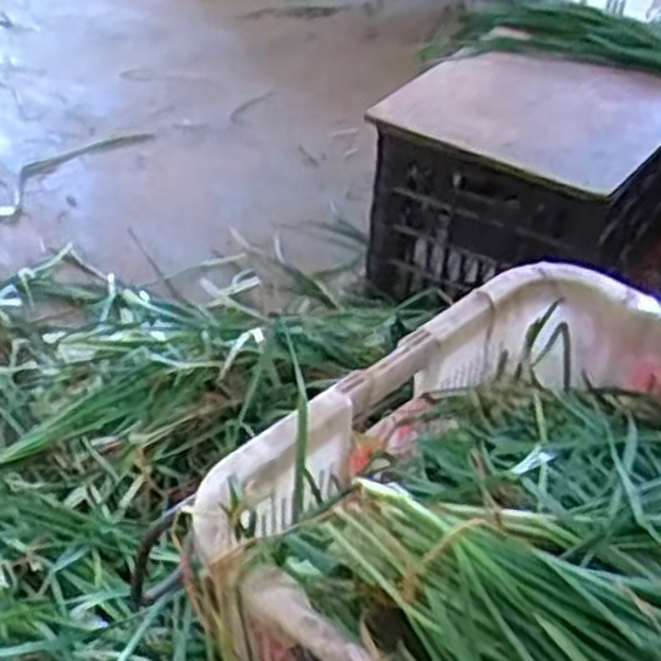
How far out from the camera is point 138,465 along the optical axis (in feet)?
3.620

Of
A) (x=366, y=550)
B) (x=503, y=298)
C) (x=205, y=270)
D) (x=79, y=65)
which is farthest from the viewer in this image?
(x=79, y=65)

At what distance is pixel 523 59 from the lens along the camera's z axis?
142.1 cm

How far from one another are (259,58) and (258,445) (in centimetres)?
157.7

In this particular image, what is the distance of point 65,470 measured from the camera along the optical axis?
111.7cm

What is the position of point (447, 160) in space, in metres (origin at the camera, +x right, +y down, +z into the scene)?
(0.144, -0.209, 1.263)

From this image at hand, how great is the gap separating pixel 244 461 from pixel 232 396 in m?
0.456

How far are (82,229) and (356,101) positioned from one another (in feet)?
2.008

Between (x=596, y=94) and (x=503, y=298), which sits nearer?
(x=503, y=298)

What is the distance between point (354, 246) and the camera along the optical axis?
1508 millimetres

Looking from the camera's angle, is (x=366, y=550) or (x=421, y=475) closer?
(x=366, y=550)

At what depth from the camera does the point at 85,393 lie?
121.3 centimetres

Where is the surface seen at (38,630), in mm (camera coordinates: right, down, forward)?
(-276, 283, 917)

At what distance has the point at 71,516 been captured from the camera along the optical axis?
105.6 centimetres

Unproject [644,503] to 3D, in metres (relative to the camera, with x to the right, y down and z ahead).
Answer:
(0.217, 0.120, 0.690)

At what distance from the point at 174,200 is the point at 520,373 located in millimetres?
890

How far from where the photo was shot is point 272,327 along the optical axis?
3.971 feet

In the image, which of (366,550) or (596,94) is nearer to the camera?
(366,550)

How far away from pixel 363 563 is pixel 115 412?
625 mm

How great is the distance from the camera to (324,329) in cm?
129.7

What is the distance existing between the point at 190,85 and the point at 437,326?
4.342ft

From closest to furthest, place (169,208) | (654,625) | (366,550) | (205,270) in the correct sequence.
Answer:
(654,625)
(366,550)
(205,270)
(169,208)

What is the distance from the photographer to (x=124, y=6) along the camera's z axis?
2.295 metres
